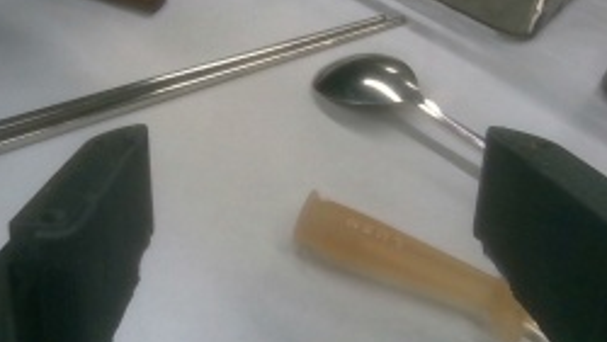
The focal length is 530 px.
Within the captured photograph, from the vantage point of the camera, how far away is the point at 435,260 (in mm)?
181

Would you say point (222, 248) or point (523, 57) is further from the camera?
point (523, 57)

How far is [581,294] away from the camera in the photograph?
0.260ft

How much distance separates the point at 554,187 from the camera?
83 mm

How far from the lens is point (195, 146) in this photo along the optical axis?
227 millimetres

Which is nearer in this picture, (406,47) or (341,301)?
(341,301)

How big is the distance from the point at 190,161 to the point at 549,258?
0.535ft

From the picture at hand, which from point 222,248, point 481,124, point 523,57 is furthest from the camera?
point 523,57

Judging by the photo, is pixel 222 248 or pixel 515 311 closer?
pixel 515 311

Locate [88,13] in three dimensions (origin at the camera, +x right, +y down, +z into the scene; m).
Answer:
(-0.121, -0.089, 0.283)

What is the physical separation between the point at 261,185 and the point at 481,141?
3.62 inches

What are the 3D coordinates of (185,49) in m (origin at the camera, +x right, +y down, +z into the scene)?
(-0.060, -0.062, 0.262)

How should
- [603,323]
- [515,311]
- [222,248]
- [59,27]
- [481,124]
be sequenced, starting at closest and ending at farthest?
[603,323]
[515,311]
[222,248]
[481,124]
[59,27]

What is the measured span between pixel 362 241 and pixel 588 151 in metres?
0.105

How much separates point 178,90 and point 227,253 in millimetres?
89

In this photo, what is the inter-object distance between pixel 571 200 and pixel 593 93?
0.182 m

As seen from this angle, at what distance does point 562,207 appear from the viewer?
0.268ft

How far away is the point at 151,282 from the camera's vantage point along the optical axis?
0.633 feet

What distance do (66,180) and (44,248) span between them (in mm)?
16

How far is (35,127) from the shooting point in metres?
0.236

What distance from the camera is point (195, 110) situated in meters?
0.239

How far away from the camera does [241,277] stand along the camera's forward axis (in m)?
0.193

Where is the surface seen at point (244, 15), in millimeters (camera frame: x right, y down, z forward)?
(-32, -83, 275)
